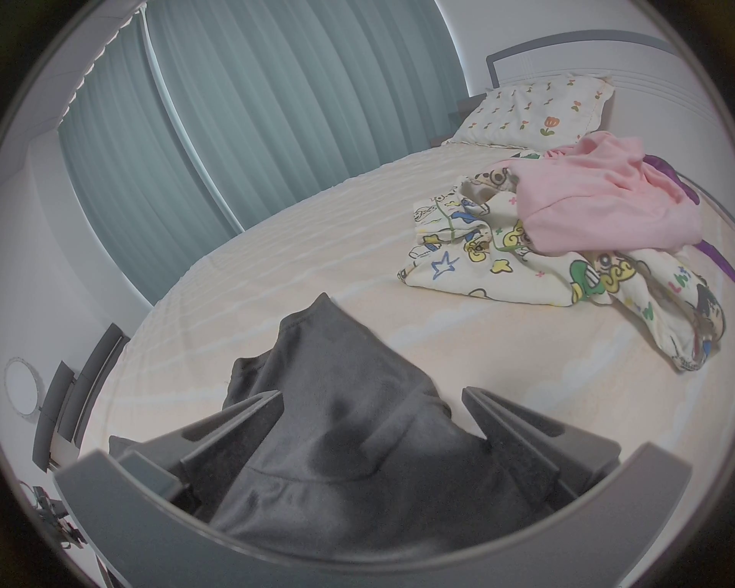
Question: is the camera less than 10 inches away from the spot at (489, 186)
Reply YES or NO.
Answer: YES.

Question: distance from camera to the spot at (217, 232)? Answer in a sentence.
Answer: It's roughly 48.4 inches from the lens.

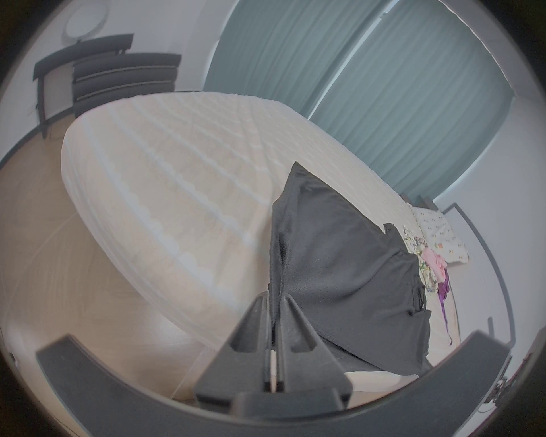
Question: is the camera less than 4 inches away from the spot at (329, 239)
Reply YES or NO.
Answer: NO.

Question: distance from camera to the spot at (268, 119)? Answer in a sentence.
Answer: It's roughly 23.0 inches from the lens.

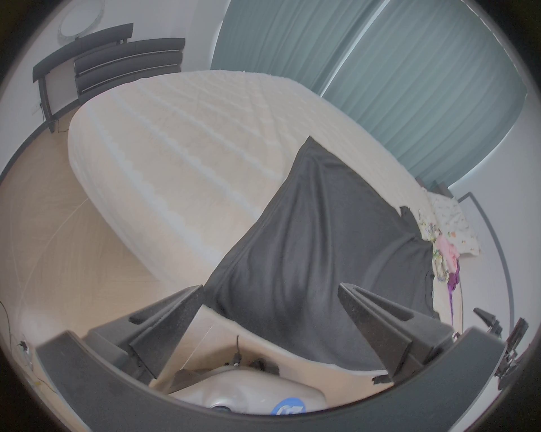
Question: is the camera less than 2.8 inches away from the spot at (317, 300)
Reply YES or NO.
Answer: NO.

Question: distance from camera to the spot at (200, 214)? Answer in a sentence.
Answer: It's roughly 6.2 inches from the lens.

